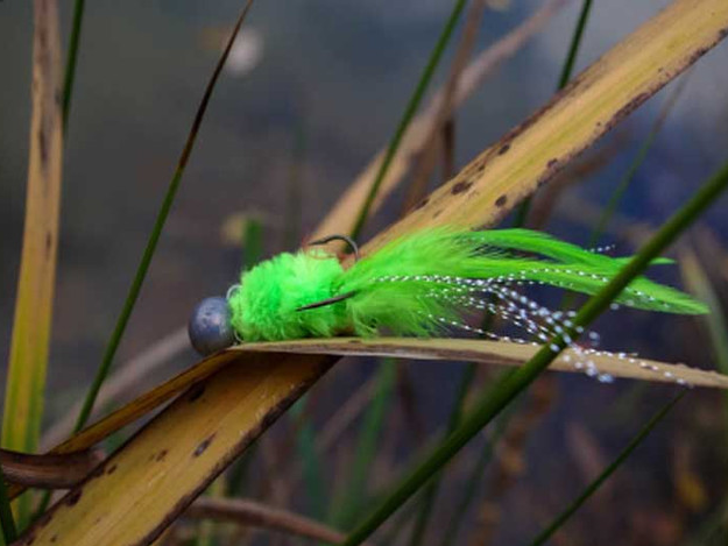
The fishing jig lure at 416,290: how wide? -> 1.4 centimeters.
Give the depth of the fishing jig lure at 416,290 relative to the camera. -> 18.1 centimeters.
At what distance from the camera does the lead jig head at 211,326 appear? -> 19.4 centimeters.
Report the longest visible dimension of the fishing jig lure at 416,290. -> 6.9 centimeters.
